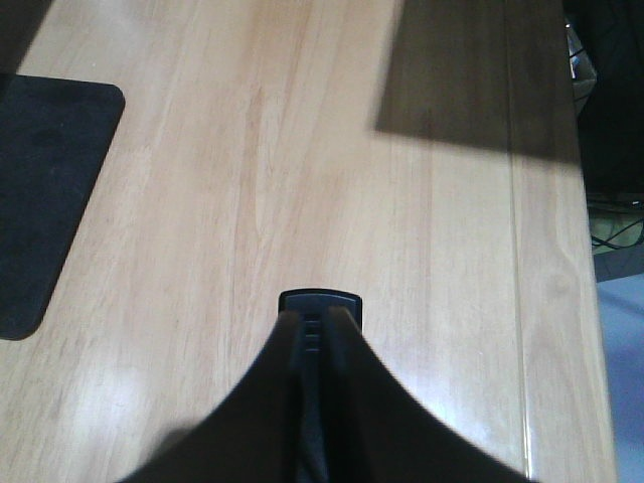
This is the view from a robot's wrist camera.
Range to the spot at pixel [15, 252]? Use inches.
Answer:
The depth is 11.1 inches.
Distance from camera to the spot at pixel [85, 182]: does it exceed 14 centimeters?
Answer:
Yes
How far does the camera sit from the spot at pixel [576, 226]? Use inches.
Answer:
That's 11.0 inches.
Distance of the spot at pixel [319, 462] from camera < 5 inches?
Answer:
No
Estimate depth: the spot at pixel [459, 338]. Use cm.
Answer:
25.7 centimeters or so.
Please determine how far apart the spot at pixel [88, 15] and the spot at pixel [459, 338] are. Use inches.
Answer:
Close to 13.5 inches.
